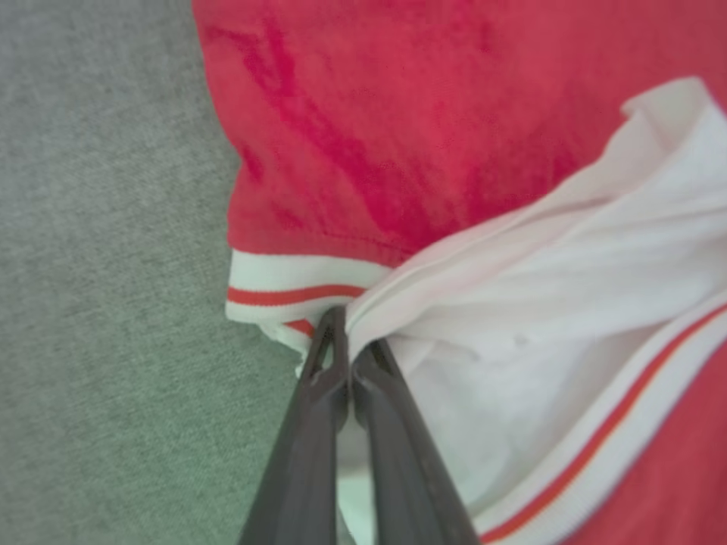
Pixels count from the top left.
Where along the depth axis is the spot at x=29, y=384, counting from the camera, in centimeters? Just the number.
13.0
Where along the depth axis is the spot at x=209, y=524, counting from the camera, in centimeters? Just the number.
13.2
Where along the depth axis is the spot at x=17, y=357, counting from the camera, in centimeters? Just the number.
12.9
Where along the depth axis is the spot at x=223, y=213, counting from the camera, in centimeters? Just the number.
12.3
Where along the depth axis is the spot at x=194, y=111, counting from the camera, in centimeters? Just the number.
12.2
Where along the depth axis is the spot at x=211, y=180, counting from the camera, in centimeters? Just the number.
12.2
